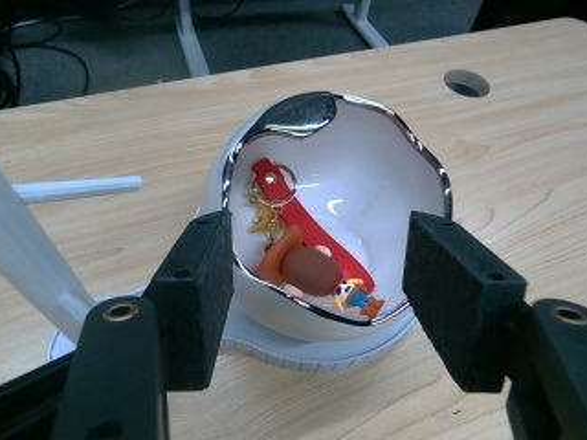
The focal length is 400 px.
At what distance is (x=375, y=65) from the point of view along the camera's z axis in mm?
435

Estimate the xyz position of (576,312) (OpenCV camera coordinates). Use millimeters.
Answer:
(47, 15, 67)

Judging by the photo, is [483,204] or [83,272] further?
[483,204]

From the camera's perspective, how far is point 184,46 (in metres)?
1.458

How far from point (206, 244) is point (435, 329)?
5.5 cm

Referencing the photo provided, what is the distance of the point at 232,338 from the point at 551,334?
0.633 feet

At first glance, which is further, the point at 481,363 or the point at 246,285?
the point at 246,285

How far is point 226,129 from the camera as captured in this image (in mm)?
355

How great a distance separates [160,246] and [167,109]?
149mm

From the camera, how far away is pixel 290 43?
1620mm

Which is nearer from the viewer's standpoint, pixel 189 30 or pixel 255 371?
pixel 255 371

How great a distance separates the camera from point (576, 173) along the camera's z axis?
0.365m

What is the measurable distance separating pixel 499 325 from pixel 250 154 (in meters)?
0.201

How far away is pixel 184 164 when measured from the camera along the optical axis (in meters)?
0.326

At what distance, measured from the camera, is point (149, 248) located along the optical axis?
27.7 cm

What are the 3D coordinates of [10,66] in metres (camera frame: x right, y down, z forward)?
(-0.998, -0.539, 1.363)

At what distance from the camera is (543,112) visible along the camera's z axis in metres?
0.413

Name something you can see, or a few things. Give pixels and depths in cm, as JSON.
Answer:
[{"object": "keychain", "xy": [307, 255], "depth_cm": 22.7}, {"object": "white bowl", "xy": [389, 173], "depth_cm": 25.3}]
